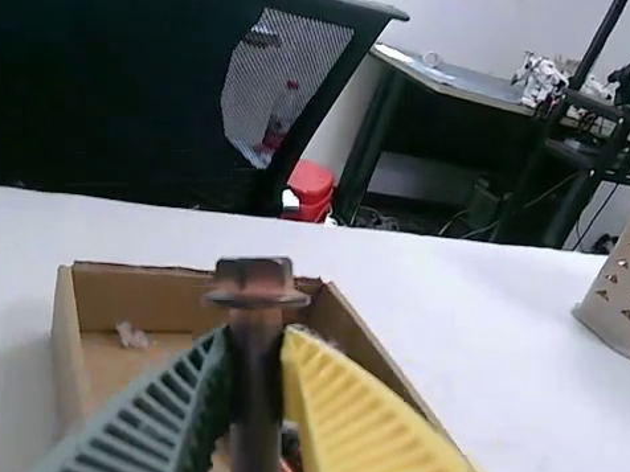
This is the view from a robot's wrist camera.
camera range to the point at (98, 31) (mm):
621
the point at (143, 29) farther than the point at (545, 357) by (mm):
135
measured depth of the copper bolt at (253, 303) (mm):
126
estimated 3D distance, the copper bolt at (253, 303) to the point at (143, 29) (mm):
587
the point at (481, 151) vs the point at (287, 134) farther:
point at (481, 151)
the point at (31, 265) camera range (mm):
410
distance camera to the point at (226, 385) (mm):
118
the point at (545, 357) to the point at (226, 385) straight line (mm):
438
